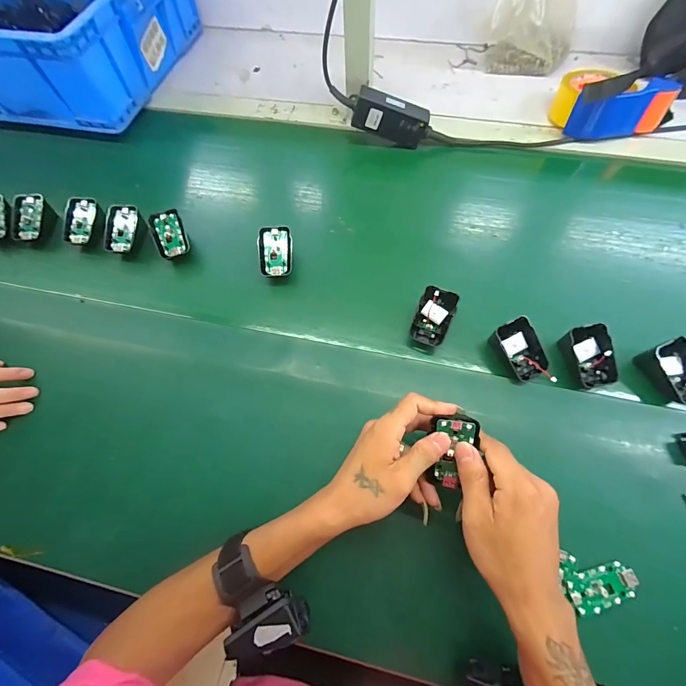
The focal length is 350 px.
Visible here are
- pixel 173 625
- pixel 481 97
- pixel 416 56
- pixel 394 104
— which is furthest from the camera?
pixel 416 56

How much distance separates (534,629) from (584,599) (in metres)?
0.12

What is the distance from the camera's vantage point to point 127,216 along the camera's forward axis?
50.2cm

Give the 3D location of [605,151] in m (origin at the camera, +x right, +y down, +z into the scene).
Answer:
(0.425, -0.309, 0.561)

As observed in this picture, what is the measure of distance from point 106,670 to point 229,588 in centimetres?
9.6

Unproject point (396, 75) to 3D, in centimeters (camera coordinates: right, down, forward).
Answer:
(10.3, -51.6, 67.1)

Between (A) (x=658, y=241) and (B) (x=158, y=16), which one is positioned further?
(B) (x=158, y=16)

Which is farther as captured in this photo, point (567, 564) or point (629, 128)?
point (629, 128)

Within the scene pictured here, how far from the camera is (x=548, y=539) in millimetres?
260

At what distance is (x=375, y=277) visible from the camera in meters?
0.70

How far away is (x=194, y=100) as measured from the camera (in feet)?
2.17

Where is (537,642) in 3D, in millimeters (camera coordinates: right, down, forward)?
(138, 213, 247)

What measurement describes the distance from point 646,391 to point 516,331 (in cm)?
17.0

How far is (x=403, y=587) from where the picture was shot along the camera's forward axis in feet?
1.17

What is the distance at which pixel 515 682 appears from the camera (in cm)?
27.9

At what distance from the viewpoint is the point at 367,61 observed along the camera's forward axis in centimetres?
51.6

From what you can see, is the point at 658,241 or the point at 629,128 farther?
the point at 629,128

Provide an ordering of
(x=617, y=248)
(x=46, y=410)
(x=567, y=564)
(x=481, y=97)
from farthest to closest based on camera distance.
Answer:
(x=481, y=97), (x=617, y=248), (x=46, y=410), (x=567, y=564)

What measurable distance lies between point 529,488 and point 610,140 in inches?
23.60

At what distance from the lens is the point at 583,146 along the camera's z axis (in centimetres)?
55.4

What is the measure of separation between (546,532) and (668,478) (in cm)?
22.0

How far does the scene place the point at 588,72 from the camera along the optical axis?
1.820ft

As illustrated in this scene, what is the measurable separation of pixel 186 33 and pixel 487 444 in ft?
3.17
